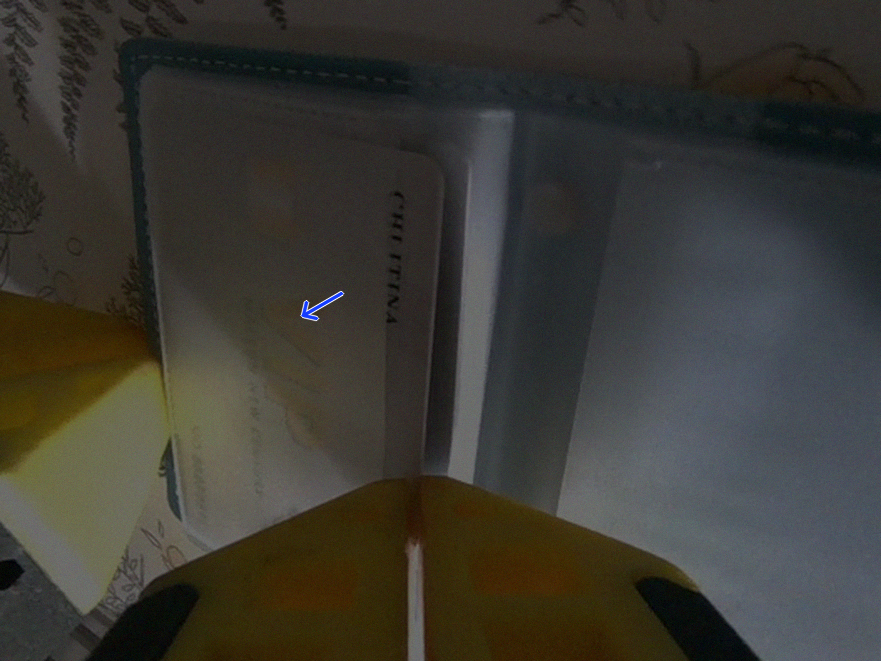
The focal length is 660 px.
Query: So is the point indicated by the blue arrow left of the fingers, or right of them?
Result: left
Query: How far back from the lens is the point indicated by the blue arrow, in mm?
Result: approximately 98 mm
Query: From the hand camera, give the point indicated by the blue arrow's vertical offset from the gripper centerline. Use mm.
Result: up: 23 mm
